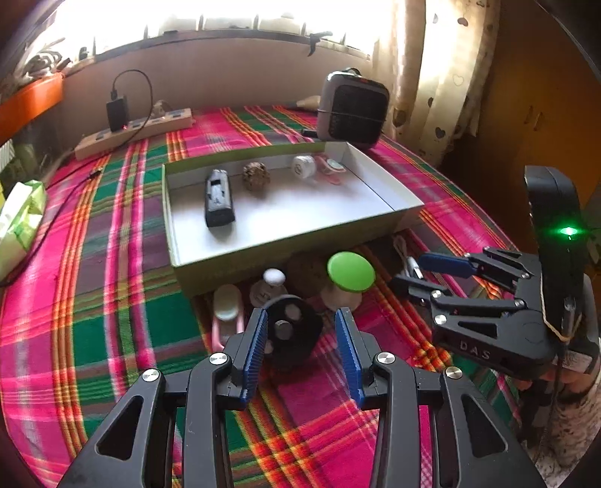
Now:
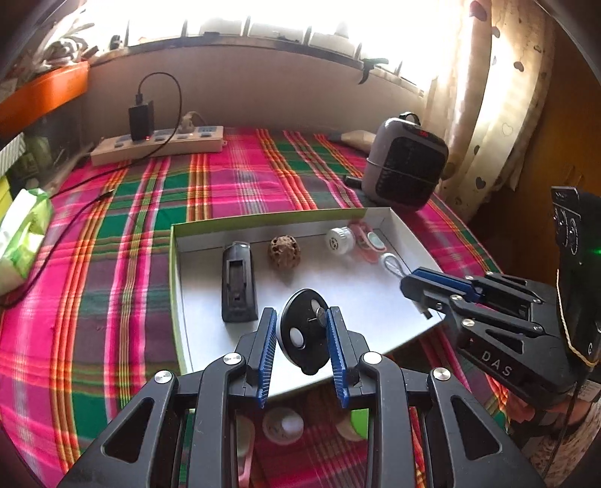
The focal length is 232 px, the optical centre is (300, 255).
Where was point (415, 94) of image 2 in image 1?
[362, 59]
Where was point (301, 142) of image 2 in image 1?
[260, 112]
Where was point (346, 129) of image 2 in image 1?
[300, 97]
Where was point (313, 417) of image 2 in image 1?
[298, 293]
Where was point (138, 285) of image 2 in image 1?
[133, 222]
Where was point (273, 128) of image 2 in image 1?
[234, 106]
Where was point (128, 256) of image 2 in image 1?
[123, 206]
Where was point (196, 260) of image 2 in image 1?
[182, 191]
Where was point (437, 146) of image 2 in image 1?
[377, 88]
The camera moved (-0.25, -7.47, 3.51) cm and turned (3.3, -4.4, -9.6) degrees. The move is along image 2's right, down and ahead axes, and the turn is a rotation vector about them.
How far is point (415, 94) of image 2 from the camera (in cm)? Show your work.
Match in image 1: (362, 59)
Lens distortion: too large to triangulate
Depth by eye ≈ 50.7 cm
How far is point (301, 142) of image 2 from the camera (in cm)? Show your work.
Match in image 1: (260, 112)
Lens distortion: too large to triangulate
Depth by eye ≈ 44.8 cm
